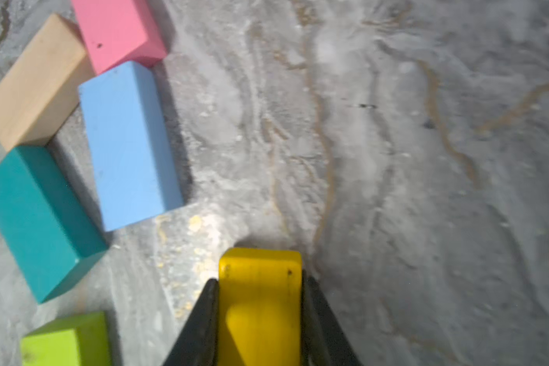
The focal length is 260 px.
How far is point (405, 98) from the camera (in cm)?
9.4
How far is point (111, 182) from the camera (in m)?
0.102
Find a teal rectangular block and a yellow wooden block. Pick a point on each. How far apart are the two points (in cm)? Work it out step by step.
Teal rectangular block: at (38, 219), depth ≈ 10.8 cm
Yellow wooden block: at (258, 329), depth ≈ 7.7 cm
Offset in the image plane ≈ 9.4 cm
Depth offset = 10.8 − 7.7 = 3.1 cm
Straight-line distance = √(offset in the image plane² + depth offset²) = √(9.4² + 3.1²) = 9.9 cm
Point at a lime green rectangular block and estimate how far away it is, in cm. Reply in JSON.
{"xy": [66, 349], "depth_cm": 9.9}
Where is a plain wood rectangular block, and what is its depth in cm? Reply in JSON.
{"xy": [36, 83], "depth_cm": 11.6}
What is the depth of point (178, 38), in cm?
11.4
